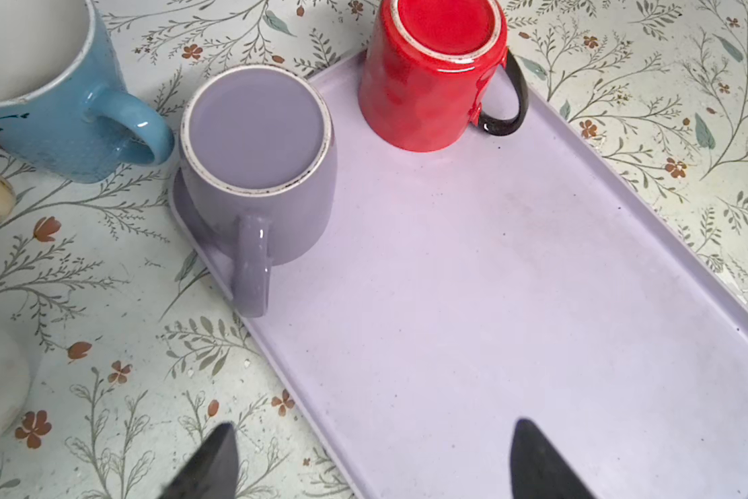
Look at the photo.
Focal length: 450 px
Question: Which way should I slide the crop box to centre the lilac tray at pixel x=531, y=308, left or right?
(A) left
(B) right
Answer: (B) right

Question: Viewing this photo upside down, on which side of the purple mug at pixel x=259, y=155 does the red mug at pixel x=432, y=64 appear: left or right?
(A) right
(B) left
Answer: (B) left

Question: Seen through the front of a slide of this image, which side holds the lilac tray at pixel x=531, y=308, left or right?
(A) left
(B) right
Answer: (B) right

